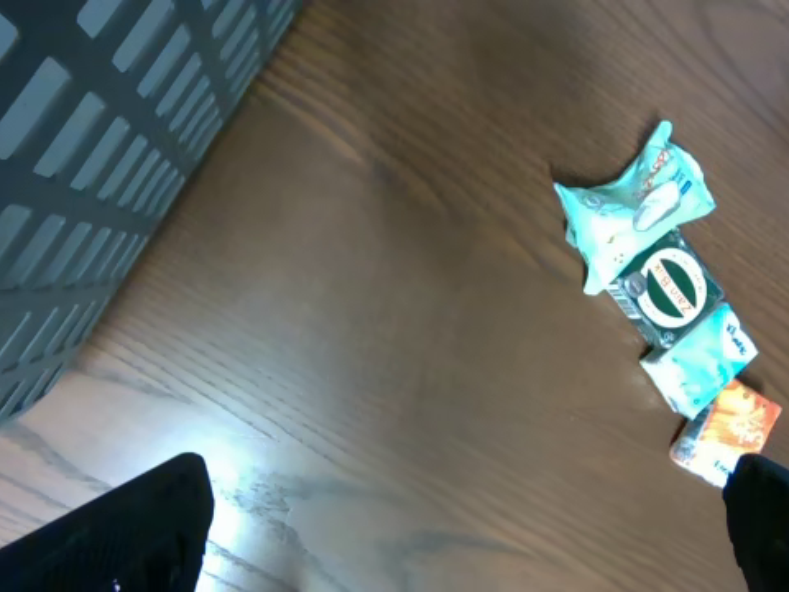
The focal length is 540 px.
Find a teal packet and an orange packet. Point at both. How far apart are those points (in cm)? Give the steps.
Teal packet: pixel (633, 204), depth ≈ 35.8 cm
Orange packet: pixel (727, 431), depth ≈ 37.9 cm
Gap in the image plane ≈ 17.5 cm
Depth gap = 37.9 - 35.8 = 2.1 cm
Straight-line distance = √(gap in the image plane² + depth gap²) = √(17.5² + 2.1²) = 17.6 cm
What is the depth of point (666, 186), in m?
0.36
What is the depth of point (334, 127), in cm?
34.4
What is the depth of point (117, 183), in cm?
22.1
